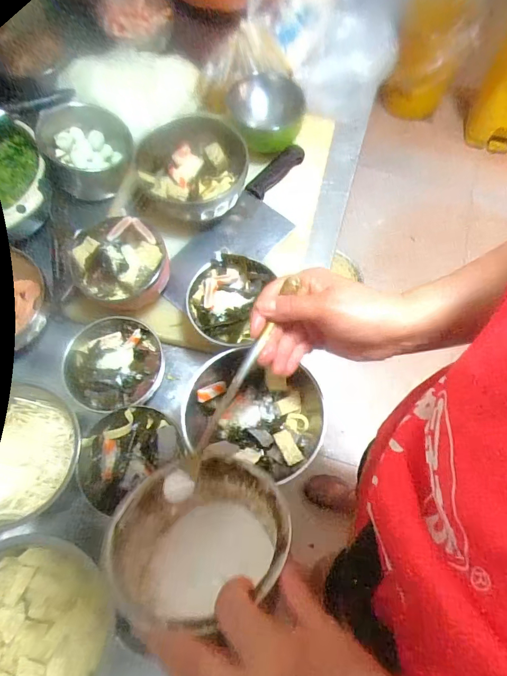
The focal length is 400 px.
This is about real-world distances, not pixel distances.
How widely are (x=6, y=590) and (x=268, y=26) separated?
920 mm

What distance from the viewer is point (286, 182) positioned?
2.117ft

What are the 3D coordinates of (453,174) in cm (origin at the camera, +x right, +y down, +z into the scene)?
(86.8, -70.9, 175.2)

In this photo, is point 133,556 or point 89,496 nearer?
point 133,556

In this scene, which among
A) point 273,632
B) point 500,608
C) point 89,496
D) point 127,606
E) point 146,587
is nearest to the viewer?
point 500,608

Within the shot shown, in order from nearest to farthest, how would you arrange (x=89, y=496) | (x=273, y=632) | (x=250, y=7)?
(x=273, y=632)
(x=89, y=496)
(x=250, y=7)

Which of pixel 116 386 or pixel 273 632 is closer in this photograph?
pixel 273 632

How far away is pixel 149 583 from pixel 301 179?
23.17 inches

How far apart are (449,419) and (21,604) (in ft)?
1.543

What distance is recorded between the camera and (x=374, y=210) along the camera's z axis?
5.451 ft

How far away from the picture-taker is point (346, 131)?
2.358ft

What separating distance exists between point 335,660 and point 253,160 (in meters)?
0.627

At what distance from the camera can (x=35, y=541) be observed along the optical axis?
1.388 feet

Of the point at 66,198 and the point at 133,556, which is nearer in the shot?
the point at 133,556

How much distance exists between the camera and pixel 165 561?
340 millimetres

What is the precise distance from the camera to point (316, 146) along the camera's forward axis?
0.661m

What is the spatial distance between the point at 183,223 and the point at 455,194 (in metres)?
1.570

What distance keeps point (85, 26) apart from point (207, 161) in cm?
28.7

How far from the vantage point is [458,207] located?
1.736 meters

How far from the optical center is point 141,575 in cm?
32.6

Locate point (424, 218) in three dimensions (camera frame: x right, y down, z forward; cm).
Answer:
(72.5, -50.5, 170.6)

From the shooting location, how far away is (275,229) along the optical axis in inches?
24.11

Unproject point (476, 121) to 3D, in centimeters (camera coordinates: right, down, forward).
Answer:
(86.7, -84.2, 157.0)
